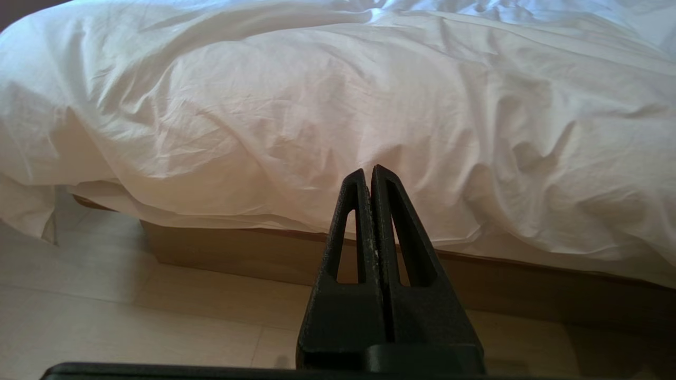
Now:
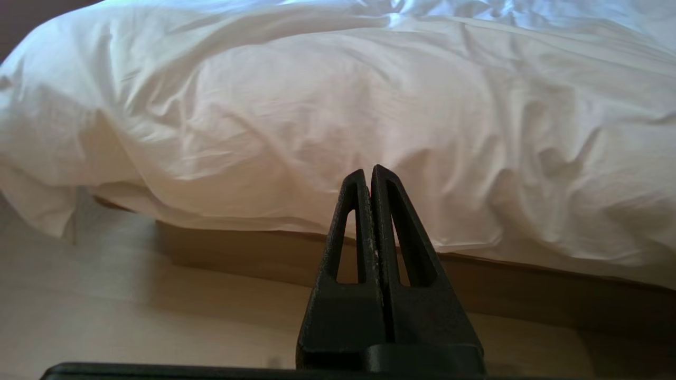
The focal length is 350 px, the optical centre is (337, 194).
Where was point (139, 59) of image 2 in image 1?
[111, 57]
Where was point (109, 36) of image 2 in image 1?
[81, 33]
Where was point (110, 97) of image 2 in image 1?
[81, 95]
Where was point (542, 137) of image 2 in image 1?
[517, 132]
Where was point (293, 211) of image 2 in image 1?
[270, 209]
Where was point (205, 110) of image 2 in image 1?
[178, 108]
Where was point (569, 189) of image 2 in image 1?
[545, 184]
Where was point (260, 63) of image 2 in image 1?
[234, 60]
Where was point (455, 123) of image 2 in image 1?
[429, 118]
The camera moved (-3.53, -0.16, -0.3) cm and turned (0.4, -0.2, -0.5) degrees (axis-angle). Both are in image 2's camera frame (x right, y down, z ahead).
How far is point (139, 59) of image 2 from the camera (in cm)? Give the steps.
Match in image 1: (111, 57)
Lens distortion: small
Corrected for the turn = (111, 57) rotated by (-0.4, 0.2, 0.5) degrees = (115, 58)
Parallax in x = 115 - 139 = -24 px
Pixels from centre = 115 - 337 = -222 px
Depth = (focal length * move right - pixels from centre * move ahead) / parallax = (350 * (-3.53) - (-222) * (-0.3)) / (-24) = (-1235.5 - 66.6) / (-24) = -1302.1 / (-24) = 54.3 cm
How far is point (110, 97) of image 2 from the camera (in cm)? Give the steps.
Match in image 1: (81, 95)
Lens distortion: small
Corrected for the turn = (81, 95) rotated by (-0.4, 0.2, 0.5) degrees = (84, 96)
Parallax in x = 84 - 110 = -26 px
Pixels from centre = 84 - 337 = -253 px
Depth = (focal length * move right - pixels from centre * move ahead) / parallax = (350 * (-3.53) - (-253) * (-0.3)) / (-26) = (-1235.5 - 75.9) / (-26) = -1311.4 / (-26) = 50.4 cm
